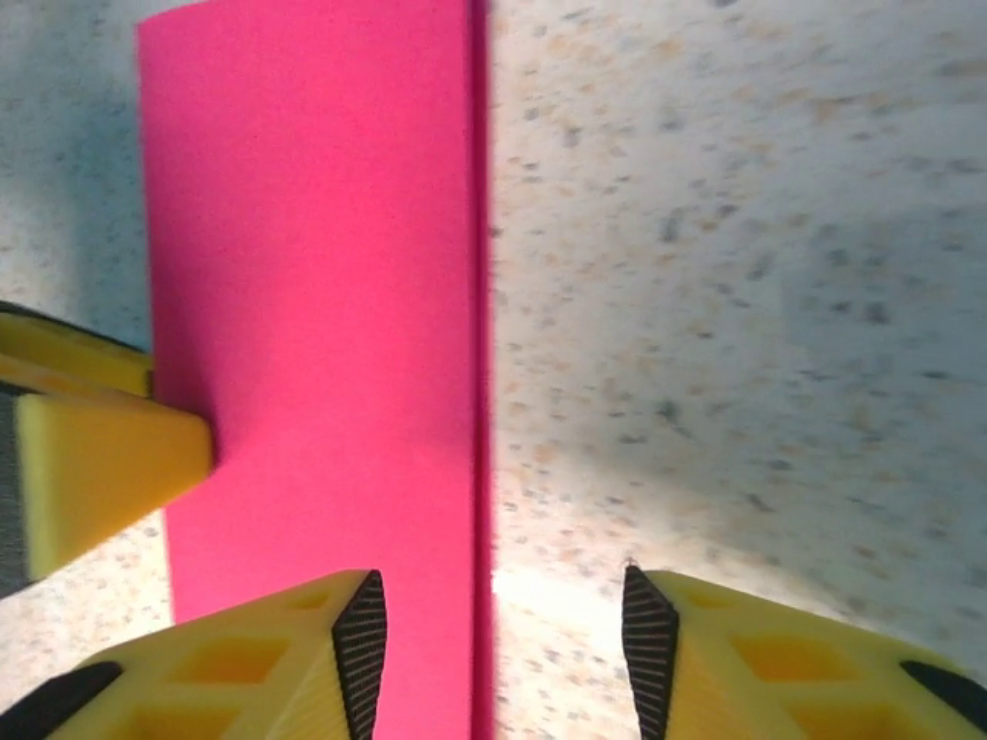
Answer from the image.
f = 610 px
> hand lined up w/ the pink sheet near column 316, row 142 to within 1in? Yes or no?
No
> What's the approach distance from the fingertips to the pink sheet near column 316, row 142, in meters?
0.067
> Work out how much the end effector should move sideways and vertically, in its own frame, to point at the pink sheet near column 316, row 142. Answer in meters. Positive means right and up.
(-0.039, 0.060)
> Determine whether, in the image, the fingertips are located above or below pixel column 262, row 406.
Below
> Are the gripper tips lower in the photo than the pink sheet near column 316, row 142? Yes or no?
Yes
